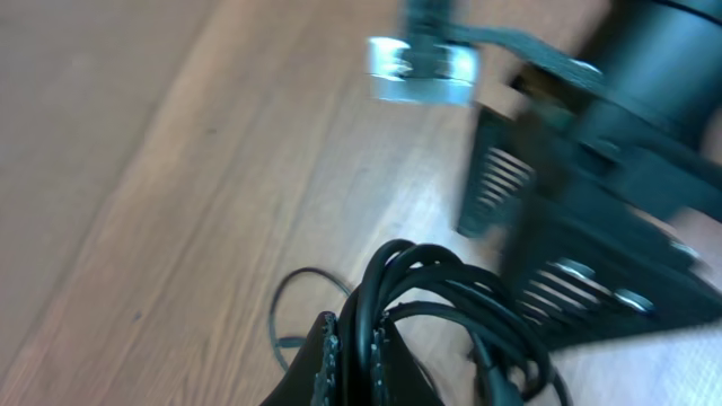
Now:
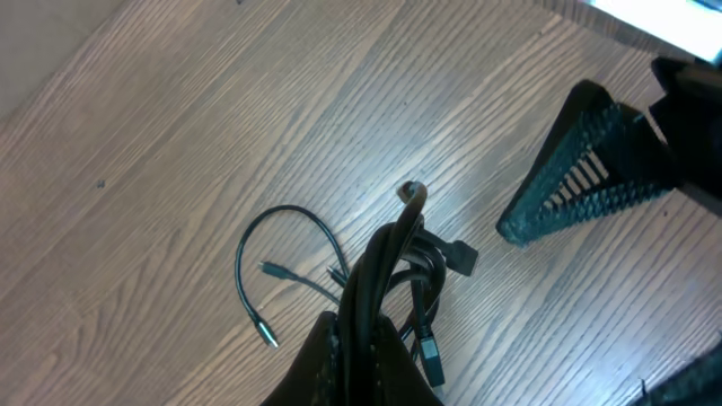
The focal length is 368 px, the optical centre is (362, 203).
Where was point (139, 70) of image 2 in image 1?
[148, 212]
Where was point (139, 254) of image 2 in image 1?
[180, 369]
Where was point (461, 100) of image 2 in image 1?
[412, 153]
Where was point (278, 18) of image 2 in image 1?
[244, 135]
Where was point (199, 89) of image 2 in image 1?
[197, 213]
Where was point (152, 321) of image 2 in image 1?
out of view
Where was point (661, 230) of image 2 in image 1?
hidden
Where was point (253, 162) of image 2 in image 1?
[254, 261]
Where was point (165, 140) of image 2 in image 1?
[180, 263]
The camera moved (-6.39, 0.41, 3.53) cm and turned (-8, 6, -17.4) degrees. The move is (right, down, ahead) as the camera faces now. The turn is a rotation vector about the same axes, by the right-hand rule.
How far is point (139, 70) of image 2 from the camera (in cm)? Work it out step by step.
Same point in image 1: (148, 212)
Lens distortion: small
Without the rotation = (148, 212) rotated by (8, -6, 17.4) degrees = (105, 83)
Shift in x = 105 − 139 = -34 px
Pixels from centre = 105 − 362 = -257 px
Depth = (focal length × move right − pixels from centre × move ahead) / shift = (368 × (-6.39) − (-257) × 3.53) / (-34) = (-2351.52 − (-907.21)) / (-34) = -1444.31 / (-34) = 42.5 cm
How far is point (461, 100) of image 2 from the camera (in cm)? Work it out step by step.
Same point in image 1: (412, 153)
Lens distortion: small
Without the rotation = (412, 153) rotated by (8, -6, 17.4) degrees = (395, 113)
Shift in x = 395 − 461 = -66 px
Pixels from centre = 395 − 362 = 33 px
Depth = (focal length × move right − pixels from centre × move ahead) / shift = (368 × (-6.39) − 33 × 3.53) / (-66) = (-2351.52 − 116.49) / (-66) = -2468.01 / (-66) = 37.4 cm
